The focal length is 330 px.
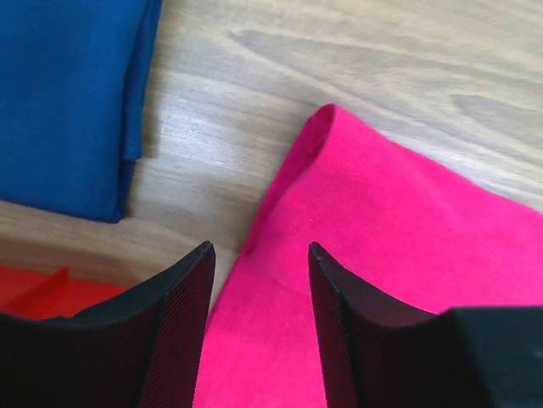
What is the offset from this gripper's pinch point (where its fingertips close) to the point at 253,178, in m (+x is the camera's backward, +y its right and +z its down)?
(-0.033, -0.005, -0.035)

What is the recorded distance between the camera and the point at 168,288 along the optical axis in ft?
0.302

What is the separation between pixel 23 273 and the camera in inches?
7.13

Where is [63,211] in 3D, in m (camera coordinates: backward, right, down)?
(-0.160, -0.102, 0.002)

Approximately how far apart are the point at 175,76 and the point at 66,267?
121 millimetres

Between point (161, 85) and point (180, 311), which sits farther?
point (161, 85)

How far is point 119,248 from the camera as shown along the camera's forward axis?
0.186 meters

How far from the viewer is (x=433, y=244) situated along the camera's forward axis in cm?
18.7

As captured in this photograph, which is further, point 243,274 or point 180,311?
point 243,274

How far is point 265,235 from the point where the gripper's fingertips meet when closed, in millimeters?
36

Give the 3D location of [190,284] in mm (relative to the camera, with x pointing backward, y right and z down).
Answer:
(-106, -27, 24)

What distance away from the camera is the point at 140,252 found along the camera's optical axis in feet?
0.613

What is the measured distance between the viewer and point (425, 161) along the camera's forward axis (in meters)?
0.175

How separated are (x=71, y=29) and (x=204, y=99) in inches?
2.47

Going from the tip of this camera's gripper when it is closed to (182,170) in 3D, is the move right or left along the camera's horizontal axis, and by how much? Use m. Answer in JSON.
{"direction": "left", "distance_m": 0.043}

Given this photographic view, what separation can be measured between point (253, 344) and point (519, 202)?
0.177m

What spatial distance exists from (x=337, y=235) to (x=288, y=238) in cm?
2.8

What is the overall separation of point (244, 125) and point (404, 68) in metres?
0.089

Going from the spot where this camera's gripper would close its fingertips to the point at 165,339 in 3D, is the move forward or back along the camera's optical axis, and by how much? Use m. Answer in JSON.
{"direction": "back", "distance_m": 0.066}

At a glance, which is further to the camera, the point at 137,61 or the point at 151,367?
the point at 137,61

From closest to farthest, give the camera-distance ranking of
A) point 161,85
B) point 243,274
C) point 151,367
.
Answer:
point 151,367 → point 161,85 → point 243,274

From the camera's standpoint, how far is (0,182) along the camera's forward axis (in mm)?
149

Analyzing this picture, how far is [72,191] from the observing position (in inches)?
6.03

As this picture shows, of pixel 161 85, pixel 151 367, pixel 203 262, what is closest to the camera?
pixel 151 367

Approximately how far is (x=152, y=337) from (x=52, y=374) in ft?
0.094

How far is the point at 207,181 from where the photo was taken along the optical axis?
181mm

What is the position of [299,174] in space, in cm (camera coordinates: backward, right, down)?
(-17.7, 1.3, -1.8)
